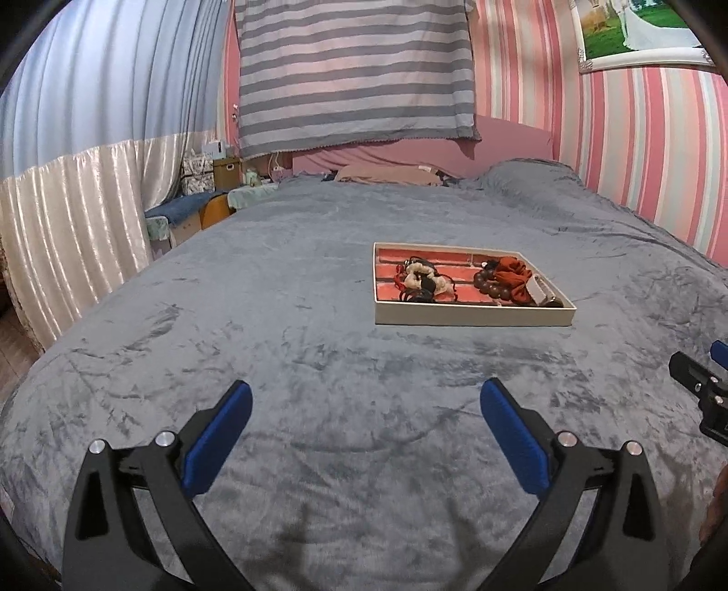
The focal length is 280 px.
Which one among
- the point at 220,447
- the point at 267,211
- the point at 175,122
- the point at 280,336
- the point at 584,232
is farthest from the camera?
the point at 175,122

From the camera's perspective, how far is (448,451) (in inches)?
8.41

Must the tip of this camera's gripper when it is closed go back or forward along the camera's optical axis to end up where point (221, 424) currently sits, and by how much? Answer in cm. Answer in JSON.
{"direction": "back", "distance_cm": 5.1}

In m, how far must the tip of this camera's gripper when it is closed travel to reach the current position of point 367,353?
0.203

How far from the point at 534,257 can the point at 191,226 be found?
1.971 metres

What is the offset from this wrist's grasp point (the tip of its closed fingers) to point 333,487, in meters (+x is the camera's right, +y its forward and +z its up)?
(-0.025, 0.058, -0.118)

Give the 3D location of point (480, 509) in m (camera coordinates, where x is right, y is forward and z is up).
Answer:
(0.090, 0.160, -0.166)

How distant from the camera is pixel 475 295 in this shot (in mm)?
456

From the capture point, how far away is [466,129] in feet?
5.098

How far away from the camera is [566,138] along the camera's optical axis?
1.429 meters

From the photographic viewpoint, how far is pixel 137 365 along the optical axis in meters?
0.282

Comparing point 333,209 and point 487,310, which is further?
point 333,209

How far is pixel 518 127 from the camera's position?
5.303 ft

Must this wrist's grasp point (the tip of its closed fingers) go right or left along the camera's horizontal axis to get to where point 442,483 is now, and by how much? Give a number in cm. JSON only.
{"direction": "right", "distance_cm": 6.4}

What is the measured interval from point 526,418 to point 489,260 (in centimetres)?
55.4

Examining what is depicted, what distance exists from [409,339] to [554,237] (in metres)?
0.765

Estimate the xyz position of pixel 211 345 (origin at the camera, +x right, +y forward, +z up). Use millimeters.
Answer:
(-205, 333, -63)

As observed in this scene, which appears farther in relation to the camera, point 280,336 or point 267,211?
point 267,211

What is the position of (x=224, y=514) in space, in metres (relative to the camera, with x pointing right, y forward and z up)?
(-0.111, 0.151, -0.171)

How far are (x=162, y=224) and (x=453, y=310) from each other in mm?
1730

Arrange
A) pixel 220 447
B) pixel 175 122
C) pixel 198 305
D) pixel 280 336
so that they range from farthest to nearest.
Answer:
pixel 175 122
pixel 198 305
pixel 280 336
pixel 220 447

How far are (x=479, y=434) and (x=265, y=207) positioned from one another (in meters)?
1.091

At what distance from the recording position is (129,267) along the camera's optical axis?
1171mm

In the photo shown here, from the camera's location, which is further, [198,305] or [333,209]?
[333,209]

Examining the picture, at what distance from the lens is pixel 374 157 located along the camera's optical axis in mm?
1811

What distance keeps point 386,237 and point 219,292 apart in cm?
43.0

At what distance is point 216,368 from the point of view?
29.9 centimetres
